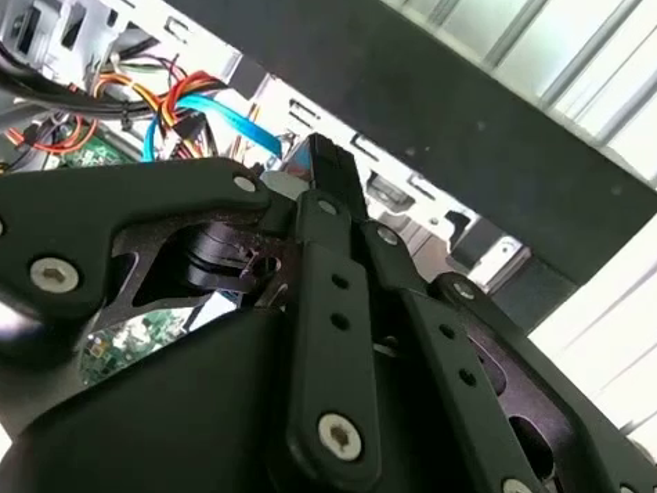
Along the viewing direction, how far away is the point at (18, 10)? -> Depth: 13.1 inches.
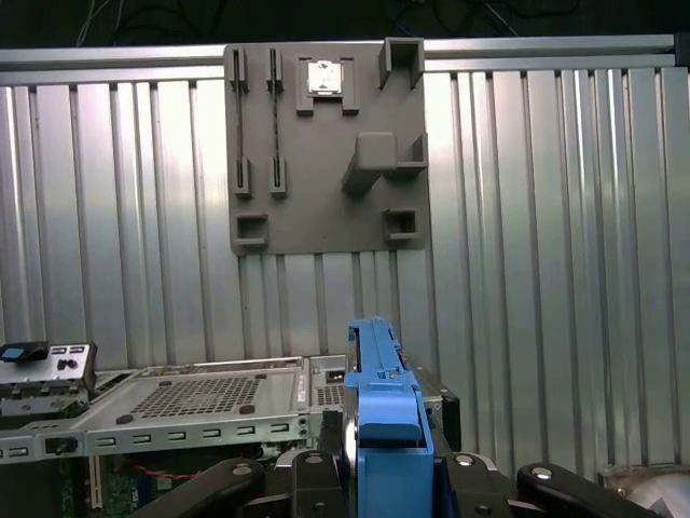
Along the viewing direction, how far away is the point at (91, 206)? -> Depth: 17.2 inches.
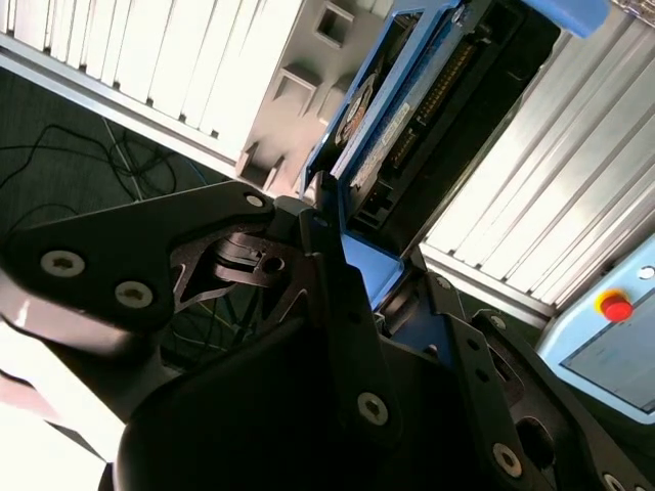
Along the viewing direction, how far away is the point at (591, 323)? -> Depth: 19.7 inches.
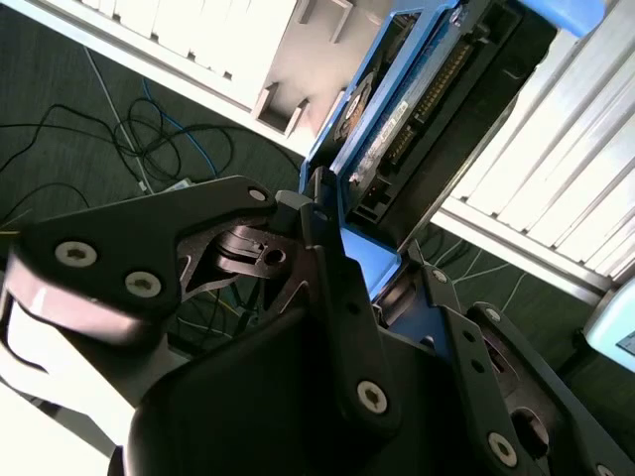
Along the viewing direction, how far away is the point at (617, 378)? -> Depth: 59.3 inches.
